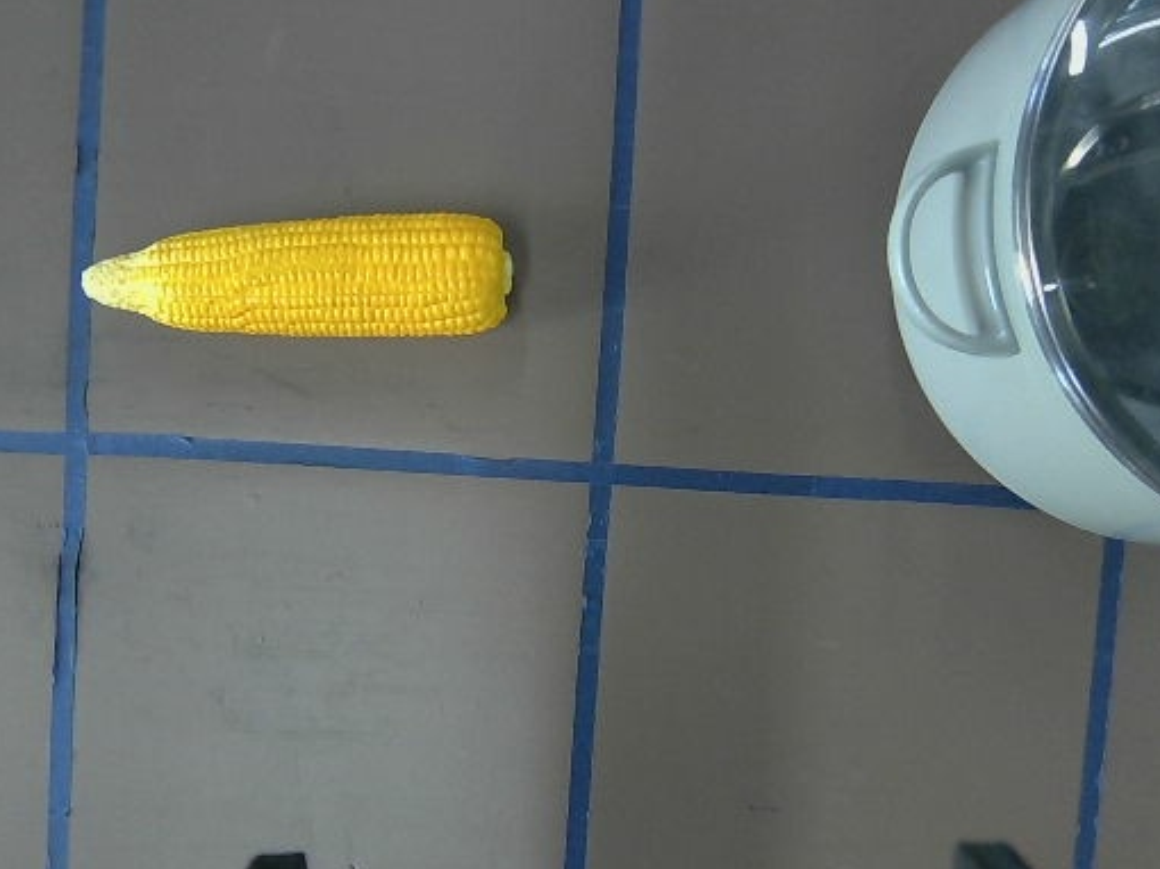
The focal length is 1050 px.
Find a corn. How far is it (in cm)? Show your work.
Pixel: (308, 278)
Edges: (82, 285), (512, 272)
Apparent size = √((512 − 82)² + (285 − 272)²) = 430 px
True size ≈ 18.4 cm
Distance = focal length × true size / apparent size = 1050 × 18.4 / 430 = 44.9 cm
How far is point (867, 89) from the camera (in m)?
0.476
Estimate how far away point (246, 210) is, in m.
0.476
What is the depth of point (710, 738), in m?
0.489
